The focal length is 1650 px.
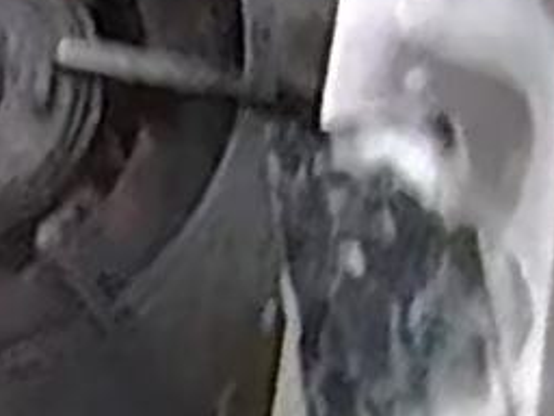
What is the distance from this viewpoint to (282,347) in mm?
569

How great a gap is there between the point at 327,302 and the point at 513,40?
11.7 cm

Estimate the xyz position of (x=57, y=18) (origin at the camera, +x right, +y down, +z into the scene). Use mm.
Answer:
(-83, -72, 621)

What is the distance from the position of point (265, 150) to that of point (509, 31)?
10.1 cm

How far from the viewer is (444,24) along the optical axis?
0.612 metres

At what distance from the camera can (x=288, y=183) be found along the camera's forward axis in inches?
22.72

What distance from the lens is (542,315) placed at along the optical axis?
1.899 feet

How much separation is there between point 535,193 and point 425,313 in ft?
0.194

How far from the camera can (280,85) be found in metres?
0.597

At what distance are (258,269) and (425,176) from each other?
6.9cm

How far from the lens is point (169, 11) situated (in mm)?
621

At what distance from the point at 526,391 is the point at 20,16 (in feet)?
0.758

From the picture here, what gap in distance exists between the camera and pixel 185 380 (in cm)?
56.3

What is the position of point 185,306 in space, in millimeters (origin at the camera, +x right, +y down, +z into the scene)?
(-32, 34, 570)

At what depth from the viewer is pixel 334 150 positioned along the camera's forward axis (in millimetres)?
588

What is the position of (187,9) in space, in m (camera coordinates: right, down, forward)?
(-0.034, -0.074, 0.617)

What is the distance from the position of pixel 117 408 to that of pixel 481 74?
0.582 ft

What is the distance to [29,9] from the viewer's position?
62.0 centimetres
